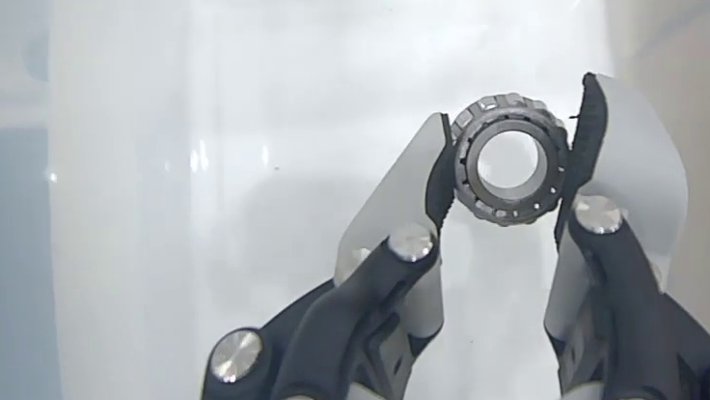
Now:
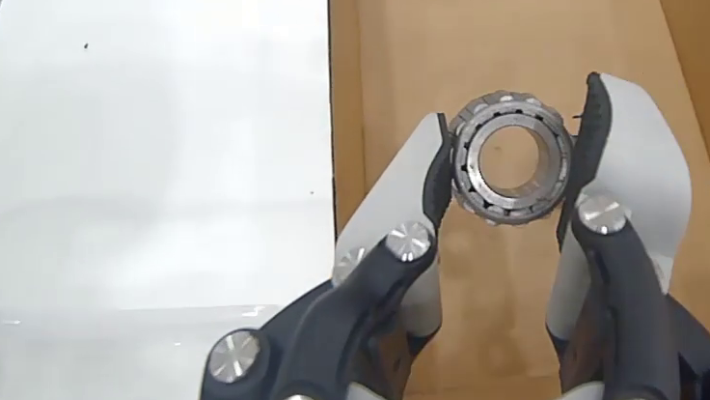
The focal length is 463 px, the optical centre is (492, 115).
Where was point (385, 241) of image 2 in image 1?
on the gripper
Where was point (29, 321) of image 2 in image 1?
out of view
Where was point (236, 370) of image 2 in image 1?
on the gripper
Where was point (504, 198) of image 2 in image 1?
moved
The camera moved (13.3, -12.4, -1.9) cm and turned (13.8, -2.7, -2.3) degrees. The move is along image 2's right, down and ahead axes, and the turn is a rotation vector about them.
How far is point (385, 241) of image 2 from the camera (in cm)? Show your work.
Same point in image 1: it moves with the camera, so can't triangulate
Depth by eye ≈ 8.5 cm
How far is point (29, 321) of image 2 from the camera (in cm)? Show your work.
Same point in image 1: out of view, so can't triangulate
Depth by eye ≈ 21.4 cm
